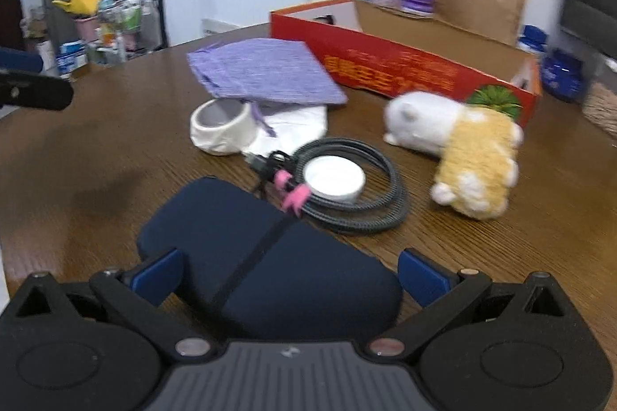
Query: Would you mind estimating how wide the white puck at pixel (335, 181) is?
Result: 4.3 centimetres
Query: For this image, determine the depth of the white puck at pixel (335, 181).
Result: 22.4 centimetres
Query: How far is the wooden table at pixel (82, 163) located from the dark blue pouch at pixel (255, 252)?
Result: 21.7 centimetres
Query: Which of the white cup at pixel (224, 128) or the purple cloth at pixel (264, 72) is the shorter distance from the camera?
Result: The white cup
